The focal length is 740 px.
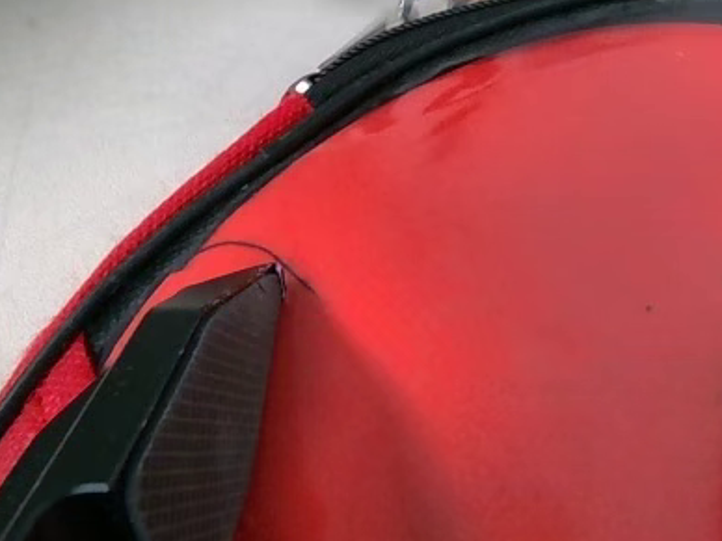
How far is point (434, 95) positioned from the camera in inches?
4.49

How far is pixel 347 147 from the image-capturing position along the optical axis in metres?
0.113

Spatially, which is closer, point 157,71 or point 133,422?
point 133,422

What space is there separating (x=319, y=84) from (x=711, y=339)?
72 mm

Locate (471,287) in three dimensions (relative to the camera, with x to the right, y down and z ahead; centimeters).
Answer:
(1.6, 0.2, 10.2)

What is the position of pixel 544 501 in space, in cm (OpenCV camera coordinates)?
(2.3, 2.9, 9.1)

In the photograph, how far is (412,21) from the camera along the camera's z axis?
0.128 metres

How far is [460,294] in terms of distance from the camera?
0.101m

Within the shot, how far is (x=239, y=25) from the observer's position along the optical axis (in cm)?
14.8

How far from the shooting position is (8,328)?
0.416 ft

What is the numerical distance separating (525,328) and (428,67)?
1.88 inches

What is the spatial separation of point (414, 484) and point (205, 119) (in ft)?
0.264

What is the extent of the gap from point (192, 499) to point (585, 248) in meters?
0.061

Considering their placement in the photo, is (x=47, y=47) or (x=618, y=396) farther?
(x=47, y=47)

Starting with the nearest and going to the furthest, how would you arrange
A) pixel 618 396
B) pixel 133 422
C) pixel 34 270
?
pixel 133 422, pixel 618 396, pixel 34 270

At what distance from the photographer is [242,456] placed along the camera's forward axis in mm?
87

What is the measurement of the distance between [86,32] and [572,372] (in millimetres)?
120

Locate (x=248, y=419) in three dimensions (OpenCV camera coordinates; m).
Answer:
(-0.013, 0.018, 0.090)

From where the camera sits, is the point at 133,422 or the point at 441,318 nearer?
the point at 133,422

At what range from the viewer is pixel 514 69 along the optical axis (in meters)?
0.114

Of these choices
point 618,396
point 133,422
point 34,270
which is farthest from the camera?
point 34,270

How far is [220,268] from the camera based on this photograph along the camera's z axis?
108 millimetres

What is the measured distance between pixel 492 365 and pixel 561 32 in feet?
0.199
